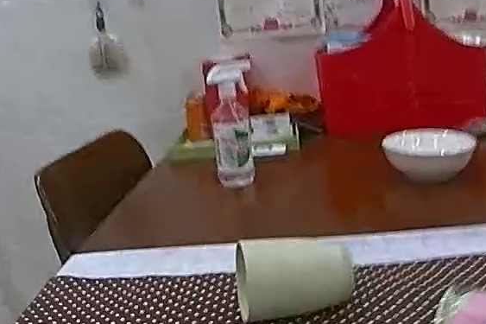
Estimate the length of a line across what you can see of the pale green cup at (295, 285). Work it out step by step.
Real size ≈ 7.4 cm
Edge pixels: (293, 238), (297, 316)
Size in the image = sqrt((297 - 293)^2 + (316 - 238)^2) = 78 px
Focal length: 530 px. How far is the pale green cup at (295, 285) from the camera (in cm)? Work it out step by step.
Distance from the camera = focal length * real size / size in the image = 530 * 7.4 / 78 = 50.3 cm
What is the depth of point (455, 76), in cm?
114.7
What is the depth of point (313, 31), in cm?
134.3
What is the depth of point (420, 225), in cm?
68.3
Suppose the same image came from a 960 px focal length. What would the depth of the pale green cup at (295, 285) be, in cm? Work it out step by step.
Distance from the camera = focal length * real size / size in the image = 960 * 7.4 / 78 = 91.1 cm
